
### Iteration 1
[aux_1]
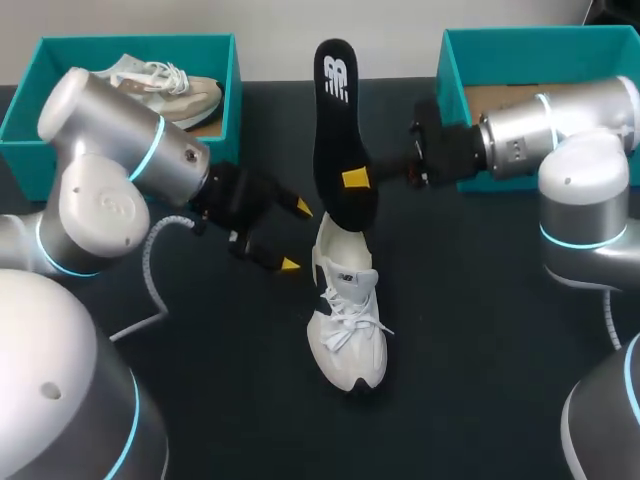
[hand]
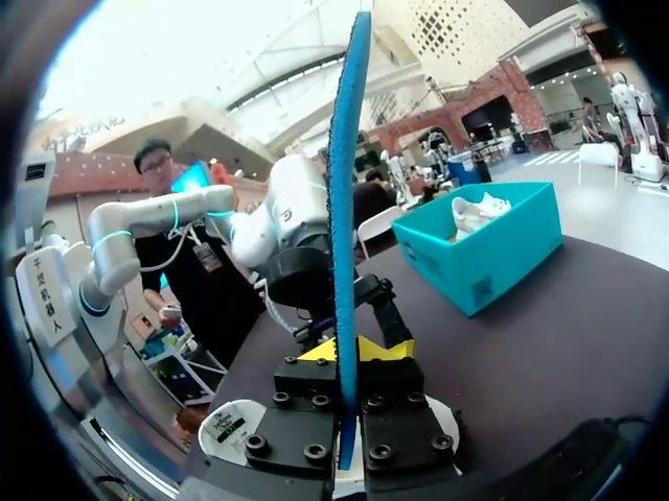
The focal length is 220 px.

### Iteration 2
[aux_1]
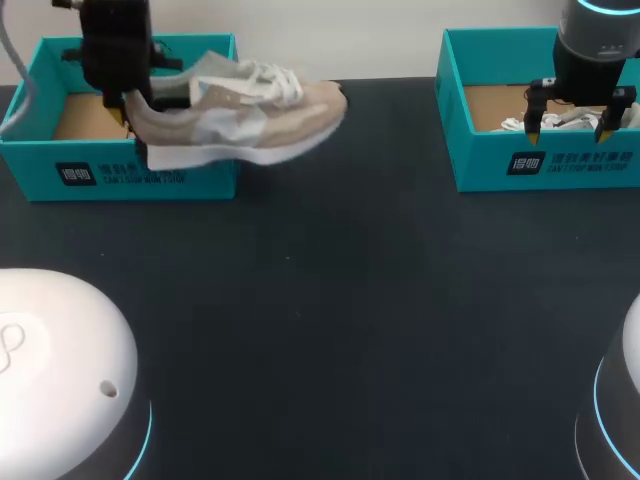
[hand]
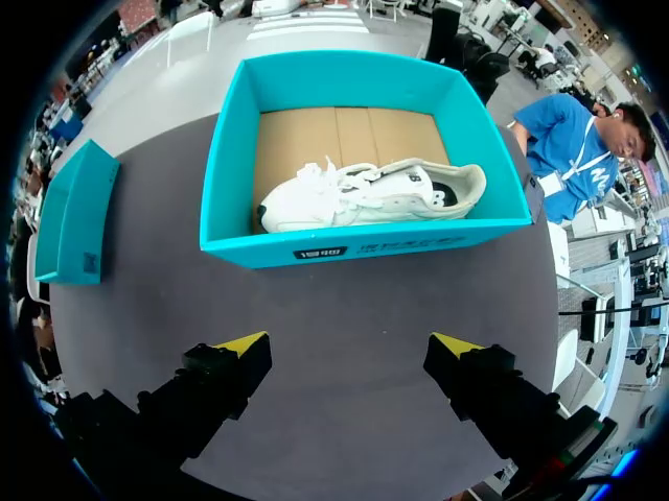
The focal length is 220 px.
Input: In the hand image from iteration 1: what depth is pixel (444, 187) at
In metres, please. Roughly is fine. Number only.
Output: 4.4
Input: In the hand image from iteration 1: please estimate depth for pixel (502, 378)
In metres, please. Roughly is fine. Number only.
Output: 0.2
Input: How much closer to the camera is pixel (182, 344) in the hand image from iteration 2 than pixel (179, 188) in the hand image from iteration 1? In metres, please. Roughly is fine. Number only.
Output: 0.9
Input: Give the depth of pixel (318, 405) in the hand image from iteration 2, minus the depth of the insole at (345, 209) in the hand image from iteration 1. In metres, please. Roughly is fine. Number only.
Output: 0.2
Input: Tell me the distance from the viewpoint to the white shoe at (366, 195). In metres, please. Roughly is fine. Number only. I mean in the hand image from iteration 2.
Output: 0.2
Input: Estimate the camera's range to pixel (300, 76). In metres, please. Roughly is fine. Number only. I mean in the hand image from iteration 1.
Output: 5.4
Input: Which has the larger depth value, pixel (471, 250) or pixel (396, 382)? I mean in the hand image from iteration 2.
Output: pixel (471, 250)
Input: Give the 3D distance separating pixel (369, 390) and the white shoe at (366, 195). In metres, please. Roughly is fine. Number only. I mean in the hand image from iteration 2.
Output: 0.3
